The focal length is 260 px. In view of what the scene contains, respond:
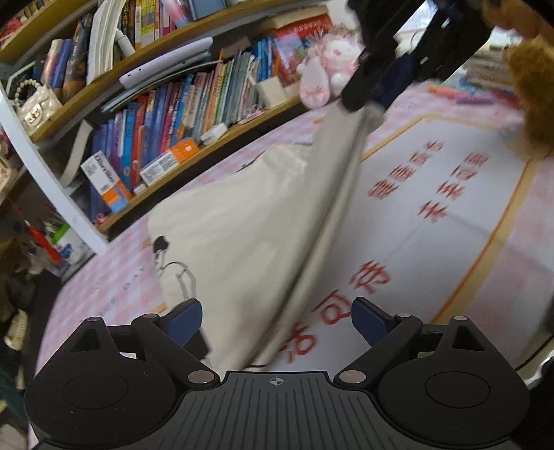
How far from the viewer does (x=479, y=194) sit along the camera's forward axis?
0.18 meters

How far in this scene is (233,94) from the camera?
56.9cm

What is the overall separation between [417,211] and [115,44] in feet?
2.15

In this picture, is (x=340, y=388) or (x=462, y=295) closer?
(x=340, y=388)

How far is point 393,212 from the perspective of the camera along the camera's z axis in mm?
218

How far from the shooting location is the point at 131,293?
12.16 inches

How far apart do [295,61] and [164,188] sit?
464mm

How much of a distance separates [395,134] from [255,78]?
42.6 centimetres

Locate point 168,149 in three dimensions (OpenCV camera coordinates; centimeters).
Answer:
(-25.8, -21.1, 54.6)

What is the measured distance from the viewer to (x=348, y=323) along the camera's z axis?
0.532 feet

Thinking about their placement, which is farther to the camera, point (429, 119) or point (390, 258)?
point (429, 119)

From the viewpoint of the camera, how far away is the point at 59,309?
402 millimetres

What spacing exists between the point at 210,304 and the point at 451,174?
269 mm

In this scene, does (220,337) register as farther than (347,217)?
No

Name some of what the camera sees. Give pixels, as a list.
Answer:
- cream garment (249,221)

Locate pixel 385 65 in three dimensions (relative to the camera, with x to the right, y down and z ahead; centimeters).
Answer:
(6.2, -10.0, 11.5)

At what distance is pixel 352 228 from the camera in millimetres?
226

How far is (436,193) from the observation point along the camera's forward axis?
20.9 centimetres
